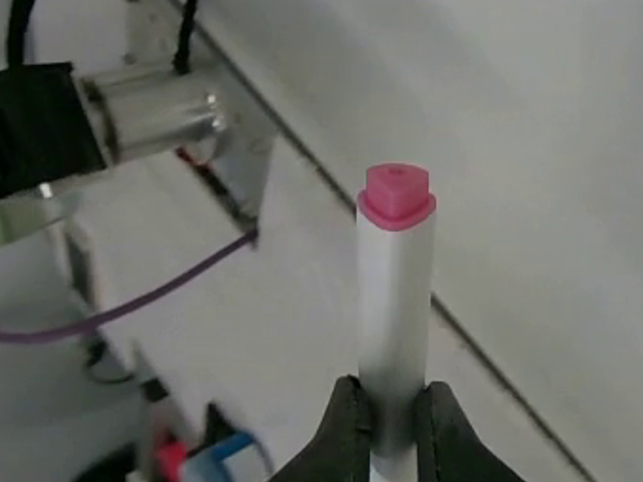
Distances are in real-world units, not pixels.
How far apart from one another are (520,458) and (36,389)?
1163mm

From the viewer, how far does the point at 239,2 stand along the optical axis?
505 mm

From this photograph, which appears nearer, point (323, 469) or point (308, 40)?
point (323, 469)

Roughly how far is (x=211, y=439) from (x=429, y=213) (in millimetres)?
750

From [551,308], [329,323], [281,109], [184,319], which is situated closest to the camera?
[551,308]

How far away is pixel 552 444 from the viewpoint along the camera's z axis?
397 millimetres

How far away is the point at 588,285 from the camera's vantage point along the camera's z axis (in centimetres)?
34.0

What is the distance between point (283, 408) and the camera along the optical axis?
2.219ft

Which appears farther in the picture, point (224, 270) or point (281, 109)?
point (224, 270)

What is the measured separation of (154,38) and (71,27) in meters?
0.202

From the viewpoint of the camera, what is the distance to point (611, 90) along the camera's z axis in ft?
0.969

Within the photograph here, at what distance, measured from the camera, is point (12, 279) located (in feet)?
3.821

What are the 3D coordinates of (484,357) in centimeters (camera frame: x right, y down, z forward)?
(9.5, 6.8, 42.4)

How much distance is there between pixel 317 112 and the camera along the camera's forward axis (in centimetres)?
47.6

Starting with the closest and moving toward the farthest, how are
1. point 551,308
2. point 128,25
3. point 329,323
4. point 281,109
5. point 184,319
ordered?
point 551,308, point 281,109, point 329,323, point 128,25, point 184,319

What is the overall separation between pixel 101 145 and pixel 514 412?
1.045 feet

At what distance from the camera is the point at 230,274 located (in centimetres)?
66.2

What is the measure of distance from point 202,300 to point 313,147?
29.7 centimetres

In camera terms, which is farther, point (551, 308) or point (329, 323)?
point (329, 323)

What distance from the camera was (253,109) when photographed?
52.9 centimetres

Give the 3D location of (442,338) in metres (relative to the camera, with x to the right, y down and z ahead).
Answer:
(0.073, 0.059, 0.442)

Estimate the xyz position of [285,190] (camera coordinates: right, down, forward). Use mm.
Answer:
(-24, -34, 532)

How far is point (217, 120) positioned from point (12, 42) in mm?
138
